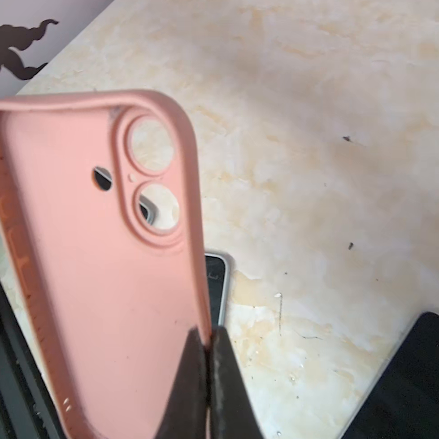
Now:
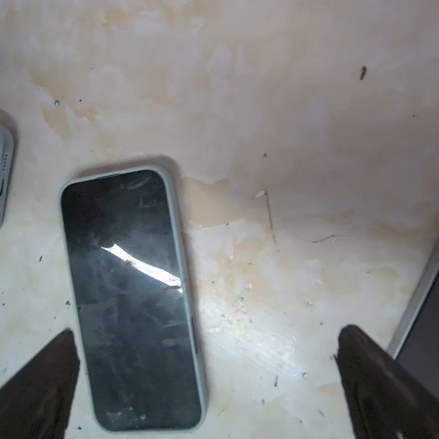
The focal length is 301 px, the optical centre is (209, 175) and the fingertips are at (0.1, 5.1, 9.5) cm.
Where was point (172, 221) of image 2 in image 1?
[223, 293]
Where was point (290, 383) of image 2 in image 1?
[268, 435]
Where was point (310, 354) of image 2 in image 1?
[286, 418]
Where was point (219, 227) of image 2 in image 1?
[248, 307]
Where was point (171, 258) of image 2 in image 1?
[216, 315]
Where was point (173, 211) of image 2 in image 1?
[225, 287]
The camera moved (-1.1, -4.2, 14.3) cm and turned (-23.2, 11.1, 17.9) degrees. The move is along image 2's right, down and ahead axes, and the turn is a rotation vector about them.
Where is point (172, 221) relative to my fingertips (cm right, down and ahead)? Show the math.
Same point in image 1: (223, 293)
Lens distortion: small, but non-square pixels can throw off triangulation
Depth by eye ≈ 17.8 cm
Right of the camera ≈ -2.1 cm
Down from the camera ≈ 2.5 cm
Offset = (right, down, depth) - fingertips = (-2.1, 2.5, 17.8) - (0.1, 5.1, 9.5) = (-2.2, -2.6, 8.3) cm
Between the fingers? no
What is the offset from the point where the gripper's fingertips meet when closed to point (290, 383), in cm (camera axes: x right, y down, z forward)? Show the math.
Same point in image 1: (268, 435)
Lens distortion: small
With the camera's turn undone = (268, 435) rotated by (23.2, -11.1, -17.9) degrees = (247, 253)
Shift in y = 253 - 383 = -130 px
Pixels from centre = 253 - 175 = 78 px
Depth = (focal length · move down - pixels from centre · move ahead) / shift = (301 · (-4.2) - 78 · 14.3) / (-130) = (-1264.2 - 1115.4) / (-130) = -2379.6 / (-130) = 18.3 cm
Right of the camera ≈ 5.0 cm
Down from the camera ≈ 11.8 cm
Offset = (right, down, depth) - fingertips = (5.0, 11.8, 18.3) - (0.1, 5.1, 9.5) = (4.9, 6.7, 8.8) cm
Between the fingers? no
